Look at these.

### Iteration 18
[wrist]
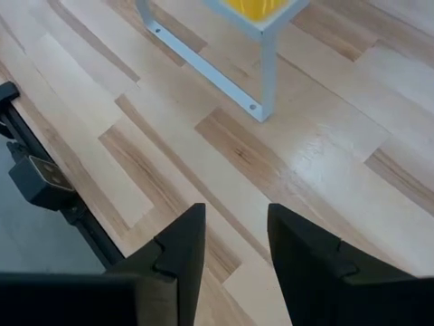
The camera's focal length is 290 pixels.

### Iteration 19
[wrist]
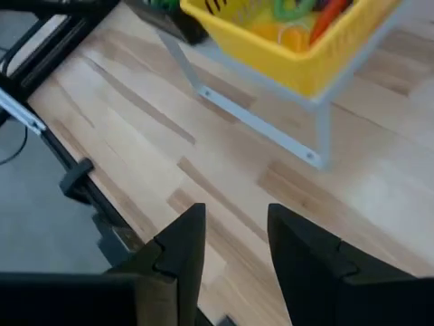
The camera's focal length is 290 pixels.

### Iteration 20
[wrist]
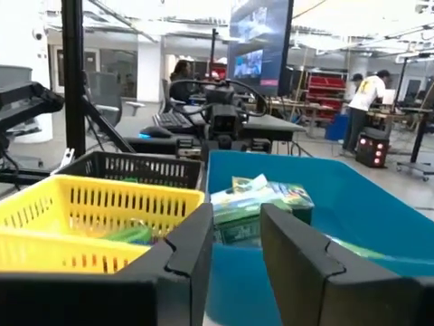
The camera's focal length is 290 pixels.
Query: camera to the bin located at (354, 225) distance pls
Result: 35.2 centimetres
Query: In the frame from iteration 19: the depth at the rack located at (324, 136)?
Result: 26.7 centimetres
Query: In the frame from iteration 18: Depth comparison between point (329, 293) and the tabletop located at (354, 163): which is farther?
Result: The tabletop located at (354, 163)
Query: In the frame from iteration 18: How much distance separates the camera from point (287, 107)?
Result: 32.3 centimetres
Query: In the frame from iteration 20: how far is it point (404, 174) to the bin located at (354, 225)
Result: 489.3 centimetres
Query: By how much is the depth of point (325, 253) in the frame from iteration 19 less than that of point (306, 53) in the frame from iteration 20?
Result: 504.9 centimetres
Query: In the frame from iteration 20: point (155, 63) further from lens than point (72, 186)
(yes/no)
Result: Yes
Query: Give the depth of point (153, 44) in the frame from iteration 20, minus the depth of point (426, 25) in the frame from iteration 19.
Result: 449.4 centimetres
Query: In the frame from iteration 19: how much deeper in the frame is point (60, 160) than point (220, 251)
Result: 14.4 centimetres
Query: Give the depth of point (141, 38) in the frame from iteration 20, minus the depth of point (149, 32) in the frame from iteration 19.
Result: 428.1 centimetres
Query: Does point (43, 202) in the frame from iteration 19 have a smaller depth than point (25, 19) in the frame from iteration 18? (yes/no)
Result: No
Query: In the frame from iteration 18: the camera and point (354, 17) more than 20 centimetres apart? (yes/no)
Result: Yes
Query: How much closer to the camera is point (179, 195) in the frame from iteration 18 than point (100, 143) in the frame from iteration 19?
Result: 15.1 centimetres
